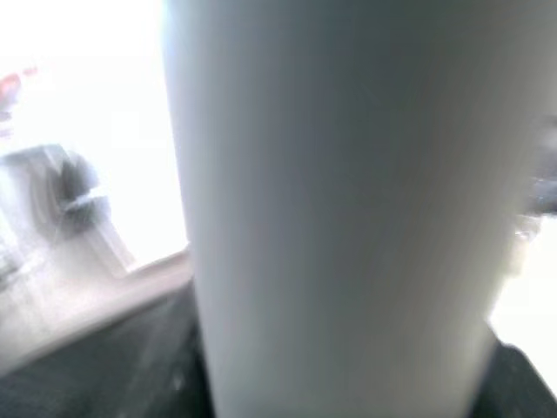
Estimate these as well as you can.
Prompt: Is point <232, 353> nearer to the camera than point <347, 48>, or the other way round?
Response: point <347, 48>

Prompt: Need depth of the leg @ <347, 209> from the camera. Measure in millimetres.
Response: approx. 46 mm

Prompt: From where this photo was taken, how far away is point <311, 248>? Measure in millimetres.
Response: approx. 48 mm

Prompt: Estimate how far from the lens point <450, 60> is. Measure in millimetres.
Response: approx. 39 mm

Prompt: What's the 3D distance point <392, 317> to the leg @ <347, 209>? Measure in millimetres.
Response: approx. 20 mm

